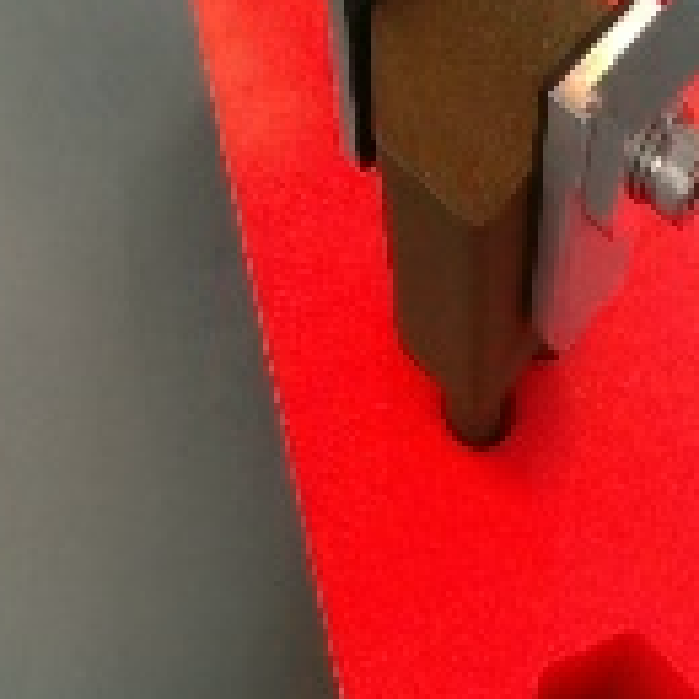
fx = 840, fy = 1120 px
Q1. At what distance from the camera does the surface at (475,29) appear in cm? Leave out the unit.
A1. 12.4

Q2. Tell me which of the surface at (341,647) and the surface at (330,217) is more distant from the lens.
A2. surface at (330,217)

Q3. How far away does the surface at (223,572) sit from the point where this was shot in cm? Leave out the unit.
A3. 19.8

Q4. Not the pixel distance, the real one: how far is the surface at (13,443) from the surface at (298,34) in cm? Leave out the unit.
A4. 10.3

